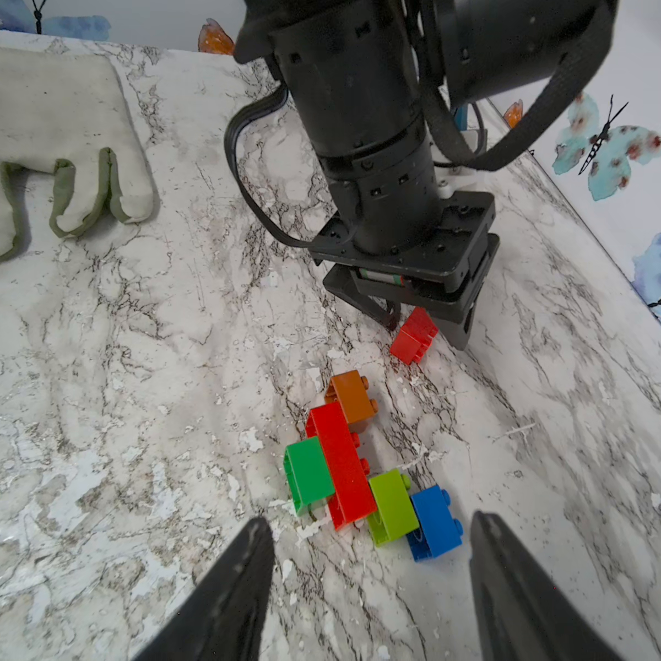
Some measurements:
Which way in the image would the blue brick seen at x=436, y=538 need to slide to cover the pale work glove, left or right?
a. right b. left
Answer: b
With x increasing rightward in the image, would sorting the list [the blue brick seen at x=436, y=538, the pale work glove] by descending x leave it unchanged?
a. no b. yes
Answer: b
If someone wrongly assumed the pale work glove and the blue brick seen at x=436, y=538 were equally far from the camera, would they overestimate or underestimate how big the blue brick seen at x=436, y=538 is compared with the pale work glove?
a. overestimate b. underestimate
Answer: a
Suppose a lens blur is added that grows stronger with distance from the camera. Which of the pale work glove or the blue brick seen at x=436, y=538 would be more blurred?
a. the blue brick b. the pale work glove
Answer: b
